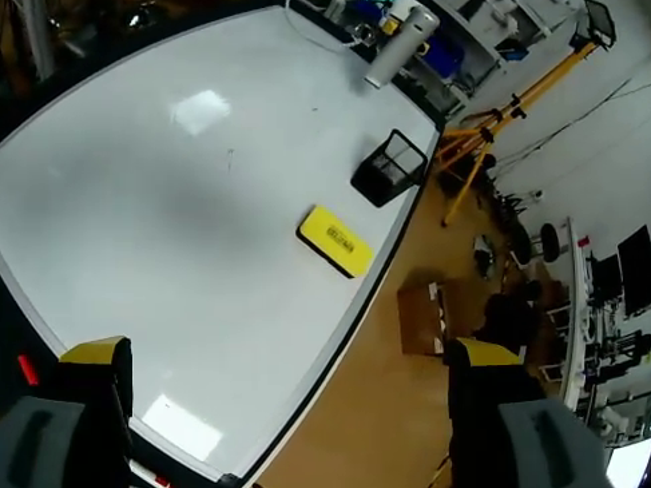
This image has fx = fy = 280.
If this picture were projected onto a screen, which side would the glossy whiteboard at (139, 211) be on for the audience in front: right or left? left
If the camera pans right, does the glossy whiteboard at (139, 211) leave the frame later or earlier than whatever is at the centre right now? earlier
